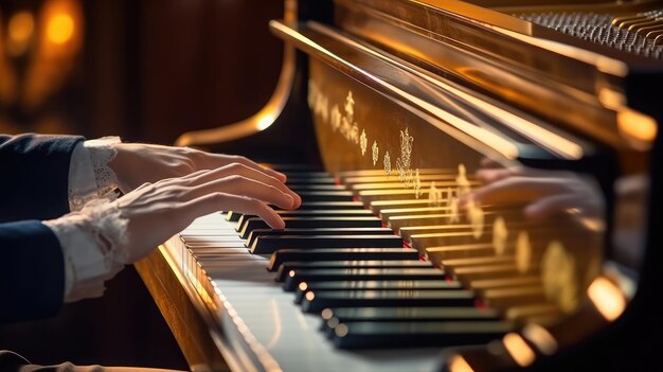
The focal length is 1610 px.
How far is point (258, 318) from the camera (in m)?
0.848
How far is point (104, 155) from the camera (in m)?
1.069
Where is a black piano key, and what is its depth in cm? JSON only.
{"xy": [417, 334], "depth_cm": 80.2}
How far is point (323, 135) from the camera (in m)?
1.190
